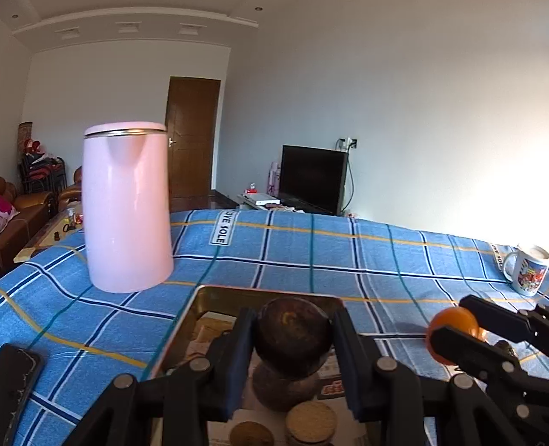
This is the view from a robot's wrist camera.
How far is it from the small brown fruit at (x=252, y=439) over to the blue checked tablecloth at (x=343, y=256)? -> approximately 13.5 inches
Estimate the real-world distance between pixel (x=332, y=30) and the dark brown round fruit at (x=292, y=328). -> approximately 96.8 inches
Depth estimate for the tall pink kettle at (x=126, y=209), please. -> approximately 11.1 inches
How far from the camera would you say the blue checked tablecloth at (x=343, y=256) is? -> approximately 16.8 inches
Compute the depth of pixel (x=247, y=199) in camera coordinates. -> approximately 93.6 inches
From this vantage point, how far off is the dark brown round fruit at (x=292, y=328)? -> approximately 4.1 inches
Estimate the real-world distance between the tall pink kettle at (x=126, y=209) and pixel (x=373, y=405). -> approximately 12.4 inches
